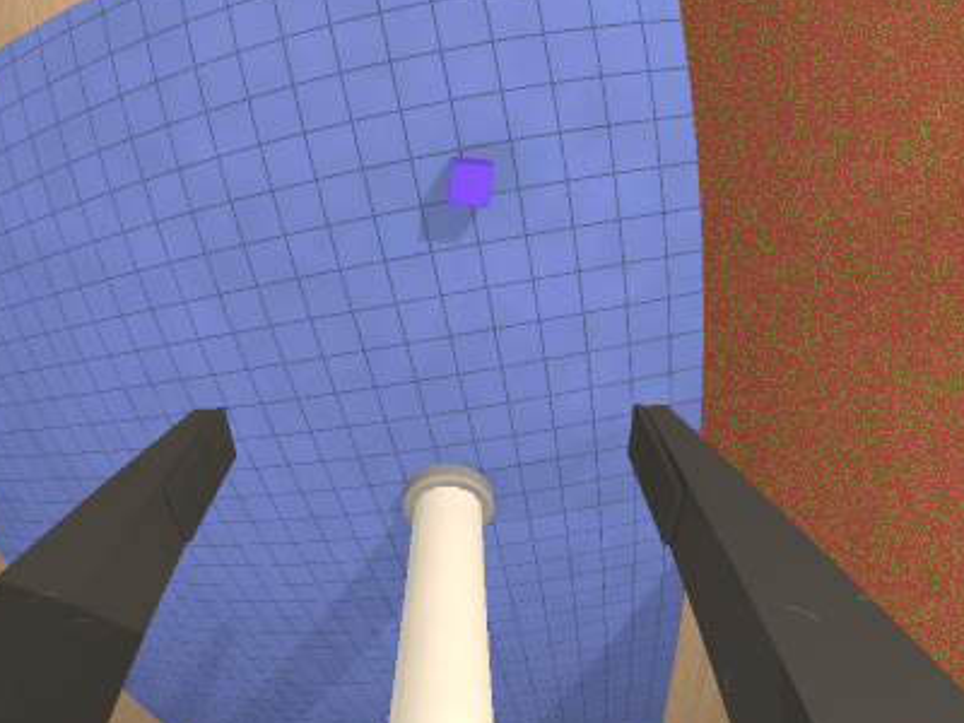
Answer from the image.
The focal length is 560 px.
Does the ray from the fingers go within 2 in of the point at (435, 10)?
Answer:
no
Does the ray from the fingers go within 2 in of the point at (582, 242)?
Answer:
no
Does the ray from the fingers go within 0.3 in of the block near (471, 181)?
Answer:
no
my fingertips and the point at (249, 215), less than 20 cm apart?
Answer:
no
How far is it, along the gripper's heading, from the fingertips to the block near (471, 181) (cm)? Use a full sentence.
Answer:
Along where the gripper points, the separation between its tips and the block near (471, 181) is 28.5 cm.
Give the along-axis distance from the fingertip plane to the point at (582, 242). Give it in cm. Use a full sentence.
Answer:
The gripper's remaining advance to be level with the point at (582, 242) is 31.7 cm.
